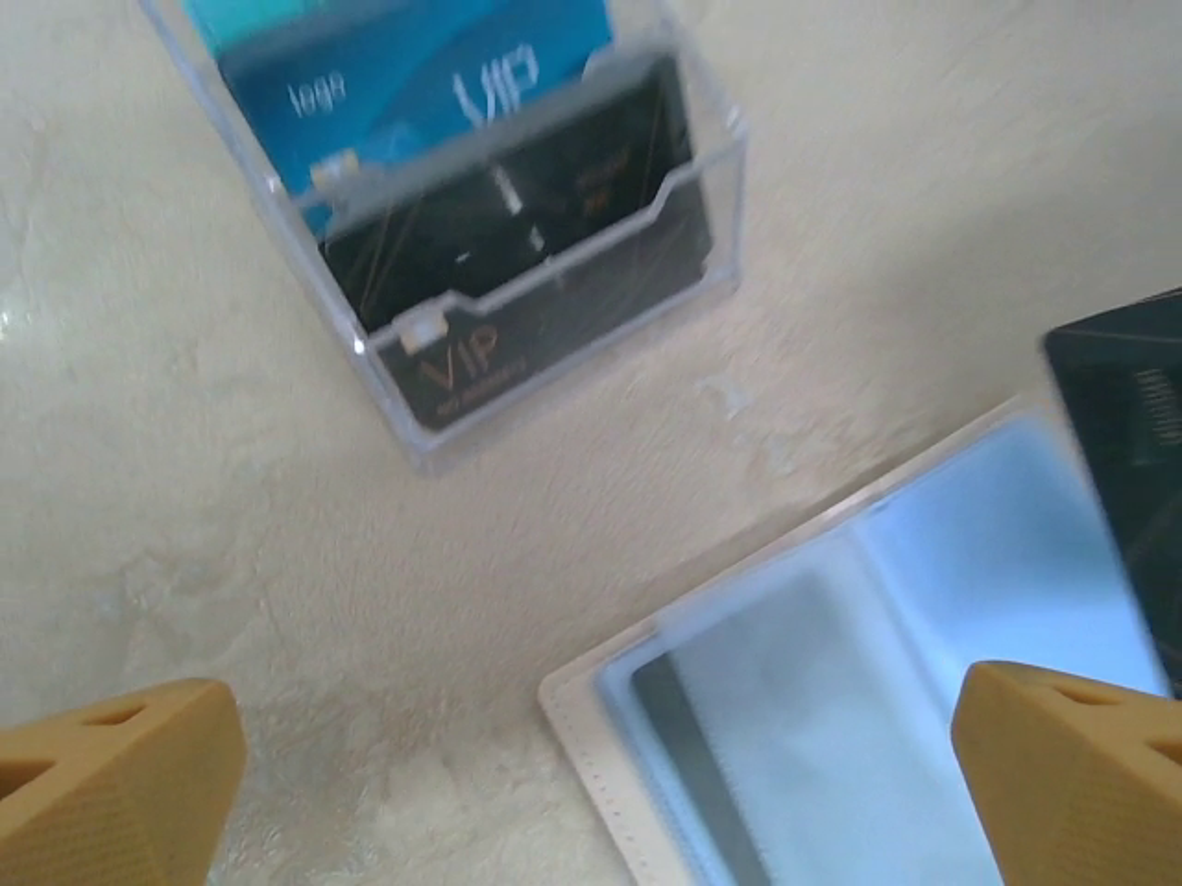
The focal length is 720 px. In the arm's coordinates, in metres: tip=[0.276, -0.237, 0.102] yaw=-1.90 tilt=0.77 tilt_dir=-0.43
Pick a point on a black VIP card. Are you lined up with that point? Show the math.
Black VIP card: pixel (1118, 359)
Spot straight below the gripper: (552, 686)
Error right in the picture ≈ 0.103 m
Error up in the picture ≈ 0.061 m
Picture right, in the arm's axes = (cos(yaw), sin(yaw)) = (cos(-1.90), sin(-1.90)) = (-0.323, -0.946)
Picture up, in the arm's axes = (-sin(yaw), cos(yaw)) = (0.946, -0.323)
Move = error right · picture right + error up · picture up = 0.103 · (-0.323, -0.946) + 0.061 · (0.946, -0.323) = (0.024, -0.117) m
Goal = tip + move = (0.276, -0.237) + (0.024, -0.117) = (0.300, -0.354) m
Distance to move = √(0.024² + (-0.117)²) = 0.119 m
Lined up (within 0.02 m)? 0.119 ≥ 0.02, so no
